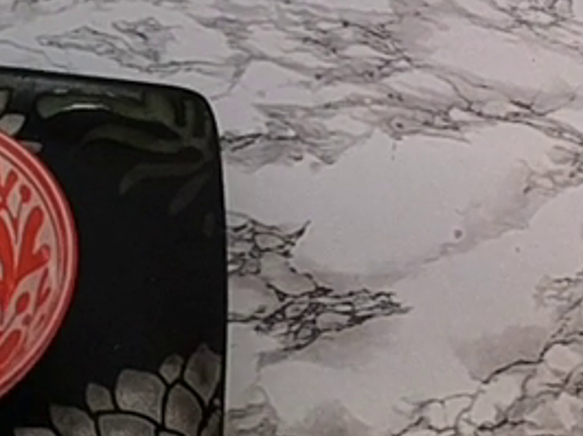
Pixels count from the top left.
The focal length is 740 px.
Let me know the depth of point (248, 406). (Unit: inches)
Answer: About 11 in.
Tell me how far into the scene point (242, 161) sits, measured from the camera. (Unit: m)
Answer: About 0.34 m.
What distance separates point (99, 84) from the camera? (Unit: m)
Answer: About 0.31 m.
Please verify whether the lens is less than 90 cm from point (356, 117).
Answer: Yep.
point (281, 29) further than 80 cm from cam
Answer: Nope.
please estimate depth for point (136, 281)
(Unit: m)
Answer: About 0.27 m.
